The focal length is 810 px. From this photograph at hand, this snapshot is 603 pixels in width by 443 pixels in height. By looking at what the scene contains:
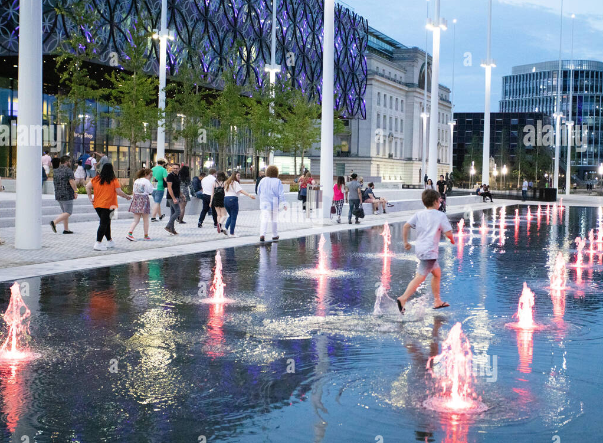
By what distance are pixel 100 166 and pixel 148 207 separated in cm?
709

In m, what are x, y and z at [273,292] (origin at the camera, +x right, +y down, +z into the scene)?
(-0.42, 1.07, 12.28)

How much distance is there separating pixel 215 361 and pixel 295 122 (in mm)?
51294

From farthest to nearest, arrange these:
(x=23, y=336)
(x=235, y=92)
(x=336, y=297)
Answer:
1. (x=235, y=92)
2. (x=336, y=297)
3. (x=23, y=336)

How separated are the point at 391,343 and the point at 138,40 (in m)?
33.8

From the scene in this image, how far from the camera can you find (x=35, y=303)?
10879mm

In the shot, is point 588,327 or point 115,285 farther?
point 115,285

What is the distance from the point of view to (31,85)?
16.8 m

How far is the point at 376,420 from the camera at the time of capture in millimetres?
5741

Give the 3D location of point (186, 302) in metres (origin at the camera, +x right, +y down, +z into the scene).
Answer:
(-1.58, 1.12, 11.14)

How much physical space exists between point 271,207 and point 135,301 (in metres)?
9.76

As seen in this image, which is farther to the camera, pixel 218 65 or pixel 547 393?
pixel 218 65

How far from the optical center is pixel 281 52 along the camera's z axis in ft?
242

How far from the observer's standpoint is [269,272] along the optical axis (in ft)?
48.3

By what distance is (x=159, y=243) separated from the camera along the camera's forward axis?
64.1ft

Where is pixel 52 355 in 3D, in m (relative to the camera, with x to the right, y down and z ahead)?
(-2.40, 1.29, 7.79)

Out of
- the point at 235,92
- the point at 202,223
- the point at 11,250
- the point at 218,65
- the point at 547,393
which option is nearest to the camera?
the point at 547,393

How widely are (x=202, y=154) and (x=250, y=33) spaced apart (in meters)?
11.6

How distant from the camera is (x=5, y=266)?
47.8 feet

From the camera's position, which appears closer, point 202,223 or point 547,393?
point 547,393

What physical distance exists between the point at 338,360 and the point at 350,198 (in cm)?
2150

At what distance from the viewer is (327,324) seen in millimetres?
9674

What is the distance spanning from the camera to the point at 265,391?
6.57 meters
